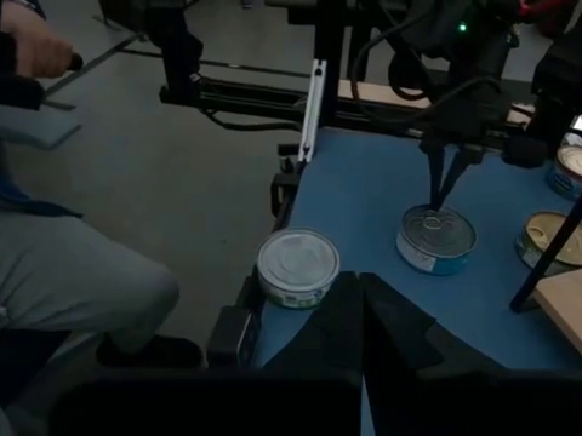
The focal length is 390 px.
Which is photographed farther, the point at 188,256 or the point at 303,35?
the point at 303,35

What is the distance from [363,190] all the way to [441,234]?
131 millimetres

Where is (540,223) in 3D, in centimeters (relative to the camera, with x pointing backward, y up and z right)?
(-43.3, -0.6, 28.8)

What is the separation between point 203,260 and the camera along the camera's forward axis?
1.488 m

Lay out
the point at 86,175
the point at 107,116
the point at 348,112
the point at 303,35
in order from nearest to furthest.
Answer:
the point at 348,112
the point at 86,175
the point at 107,116
the point at 303,35

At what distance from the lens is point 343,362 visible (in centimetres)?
6.0

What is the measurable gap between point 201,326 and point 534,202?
1.066 m

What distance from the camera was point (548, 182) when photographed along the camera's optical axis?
53.8cm

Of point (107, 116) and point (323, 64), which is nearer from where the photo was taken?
point (323, 64)

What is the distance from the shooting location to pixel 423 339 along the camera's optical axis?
65 millimetres

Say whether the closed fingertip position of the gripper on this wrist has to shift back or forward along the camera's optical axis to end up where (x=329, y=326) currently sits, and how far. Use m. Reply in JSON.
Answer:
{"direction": "back", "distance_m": 0.036}

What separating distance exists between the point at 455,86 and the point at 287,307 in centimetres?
28.0

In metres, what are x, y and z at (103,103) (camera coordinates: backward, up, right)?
(-2.288, 0.639, -1.040)

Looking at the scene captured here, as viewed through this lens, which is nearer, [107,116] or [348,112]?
[348,112]

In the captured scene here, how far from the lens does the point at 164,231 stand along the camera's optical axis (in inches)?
62.64

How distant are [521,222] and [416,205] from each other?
0.449 feet

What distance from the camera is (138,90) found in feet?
7.944

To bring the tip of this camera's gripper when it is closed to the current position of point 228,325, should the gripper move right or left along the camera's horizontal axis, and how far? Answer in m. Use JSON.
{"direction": "left", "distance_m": 0.069}

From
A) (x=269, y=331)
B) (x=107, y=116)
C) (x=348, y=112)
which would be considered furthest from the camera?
(x=107, y=116)

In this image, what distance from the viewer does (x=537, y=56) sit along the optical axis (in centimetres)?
307.7

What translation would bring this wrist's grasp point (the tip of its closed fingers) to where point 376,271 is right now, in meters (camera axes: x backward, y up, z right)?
(-0.316, -0.040, 0.074)

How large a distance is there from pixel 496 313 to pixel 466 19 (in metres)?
0.288

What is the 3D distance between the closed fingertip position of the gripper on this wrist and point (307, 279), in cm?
27.4

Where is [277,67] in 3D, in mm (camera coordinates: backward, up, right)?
(-2822, 1070, -95)

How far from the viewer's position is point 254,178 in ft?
6.024

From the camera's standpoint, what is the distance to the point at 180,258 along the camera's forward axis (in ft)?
4.910

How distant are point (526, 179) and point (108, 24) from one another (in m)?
3.425
